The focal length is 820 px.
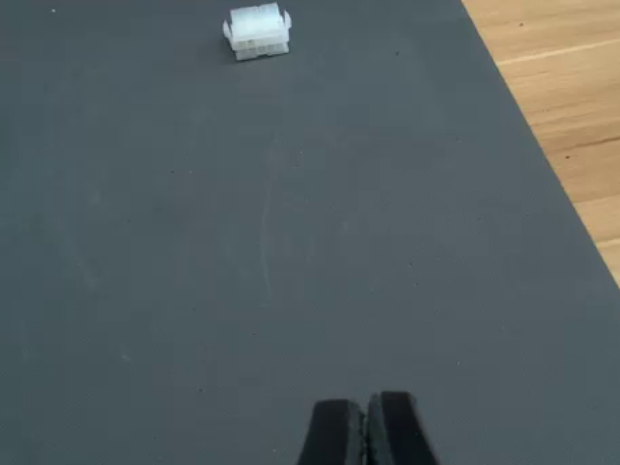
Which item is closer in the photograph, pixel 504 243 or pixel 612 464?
pixel 612 464

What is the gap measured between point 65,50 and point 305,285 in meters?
0.19

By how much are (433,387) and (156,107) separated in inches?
7.15

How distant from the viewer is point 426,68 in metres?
0.36

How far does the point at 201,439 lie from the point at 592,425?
118 mm

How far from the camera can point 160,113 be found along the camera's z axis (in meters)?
0.36

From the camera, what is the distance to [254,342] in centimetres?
27.7

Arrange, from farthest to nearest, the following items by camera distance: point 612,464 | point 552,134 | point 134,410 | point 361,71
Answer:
point 361,71
point 552,134
point 134,410
point 612,464

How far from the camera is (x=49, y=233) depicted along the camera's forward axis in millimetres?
319

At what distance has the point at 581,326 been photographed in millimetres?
270

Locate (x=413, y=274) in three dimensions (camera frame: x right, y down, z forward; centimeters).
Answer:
(3.6, 1.5, 29.0)

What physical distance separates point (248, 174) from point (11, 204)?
95 millimetres

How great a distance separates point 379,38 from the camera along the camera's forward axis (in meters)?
0.38

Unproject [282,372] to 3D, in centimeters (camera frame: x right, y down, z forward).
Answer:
(-0.9, 4.6, 26.8)

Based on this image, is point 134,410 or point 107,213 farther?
point 107,213

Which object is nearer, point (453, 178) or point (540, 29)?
point (453, 178)

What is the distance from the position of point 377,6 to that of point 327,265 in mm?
162

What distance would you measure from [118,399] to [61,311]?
4.5 centimetres

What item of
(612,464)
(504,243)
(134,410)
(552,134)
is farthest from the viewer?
(552,134)

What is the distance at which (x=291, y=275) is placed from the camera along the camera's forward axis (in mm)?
295

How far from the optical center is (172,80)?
37.5 centimetres

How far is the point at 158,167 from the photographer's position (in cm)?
33.9

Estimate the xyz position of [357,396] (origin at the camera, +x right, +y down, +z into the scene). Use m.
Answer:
(0.015, 0.052, 0.260)
